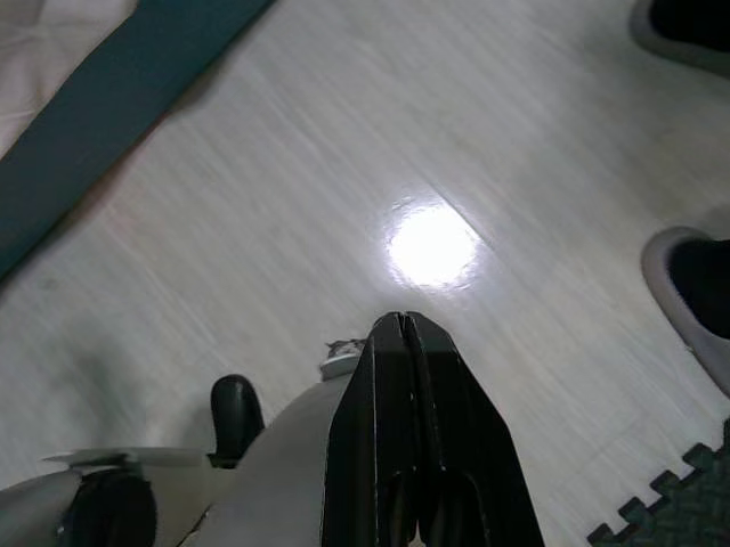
Pixel (542, 247) sits 59.5 centimeters from the camera.
Pixel (567, 248) sits 59.0 centimeters from the camera.
Pixel (456, 243) sits 61.1 centimeters from the camera.
Pixel (107, 402) sits 66.5 centimeters from the camera.
Pixel (48, 525) sits 28.4 centimeters from the camera.
Pixel (704, 446) sits 55.8 centimeters from the camera.
